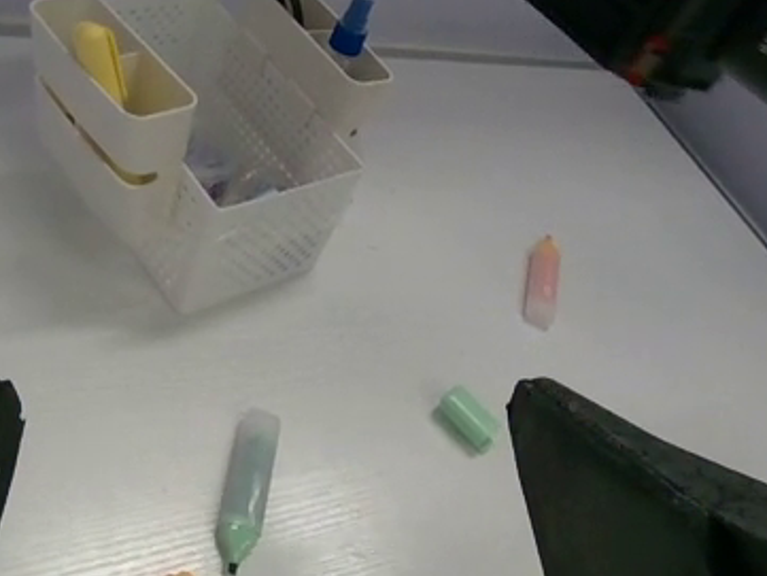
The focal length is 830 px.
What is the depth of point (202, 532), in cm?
45.1
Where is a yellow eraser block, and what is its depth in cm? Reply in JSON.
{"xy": [92, 41], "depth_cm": 43.3}
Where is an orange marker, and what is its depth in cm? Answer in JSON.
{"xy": [540, 279], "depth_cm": 67.1}
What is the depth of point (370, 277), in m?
0.618
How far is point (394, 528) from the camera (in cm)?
49.1
